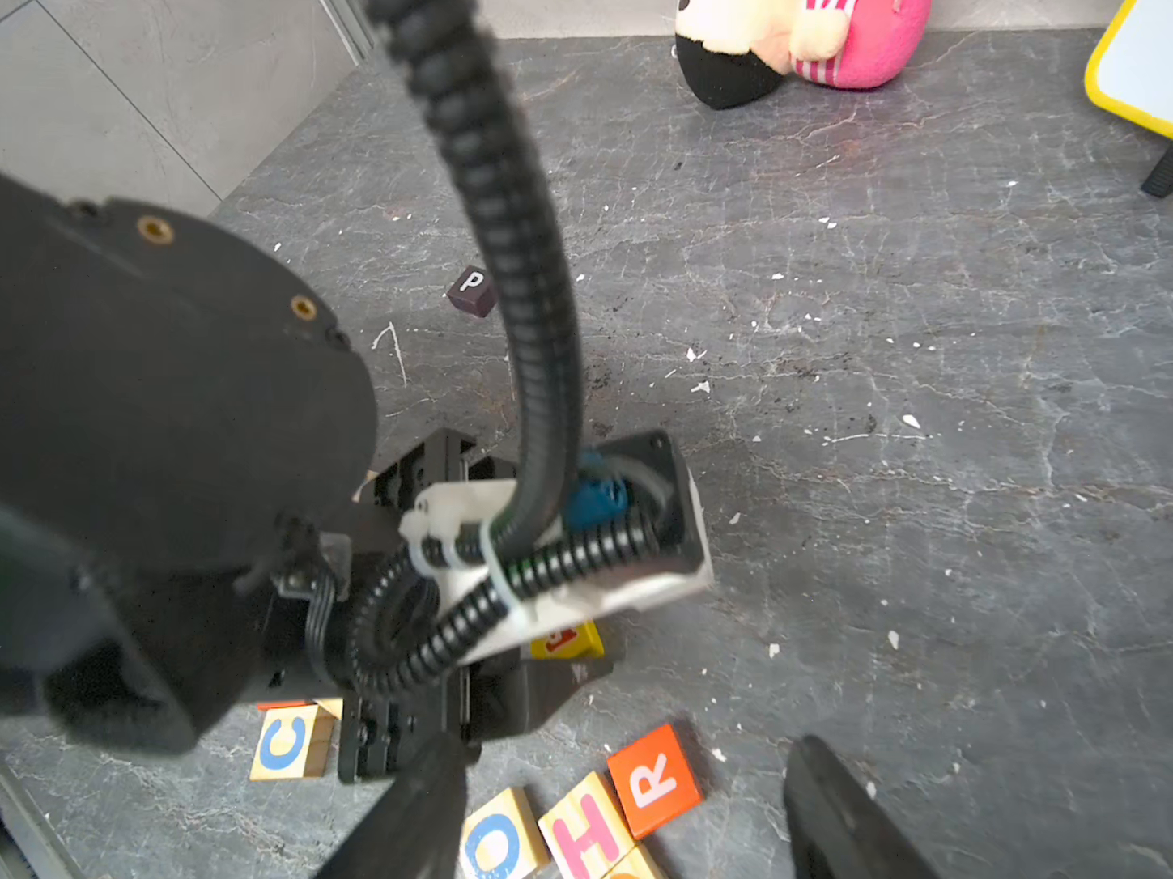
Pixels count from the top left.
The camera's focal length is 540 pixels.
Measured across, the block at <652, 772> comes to 30 millimetres.
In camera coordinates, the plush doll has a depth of 370 millimetres.
